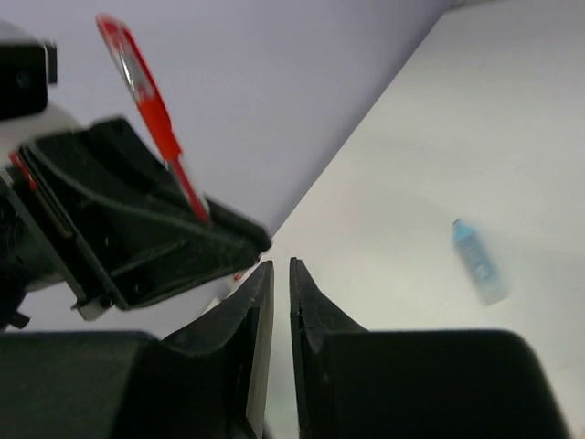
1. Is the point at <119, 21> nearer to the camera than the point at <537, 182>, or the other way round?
Looking at the point at <537, 182> and the point at <119, 21>, the camera sits closer to the point at <537, 182>.
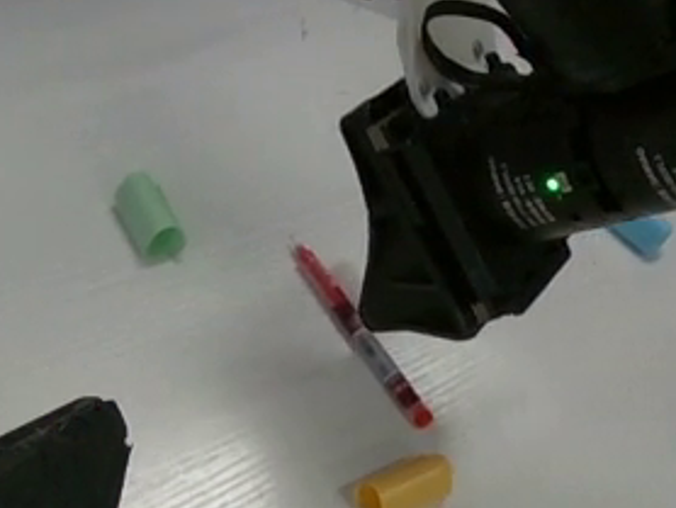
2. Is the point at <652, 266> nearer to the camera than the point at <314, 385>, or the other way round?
Looking at the point at <314, 385> and the point at <652, 266>, the camera sits closer to the point at <314, 385>.
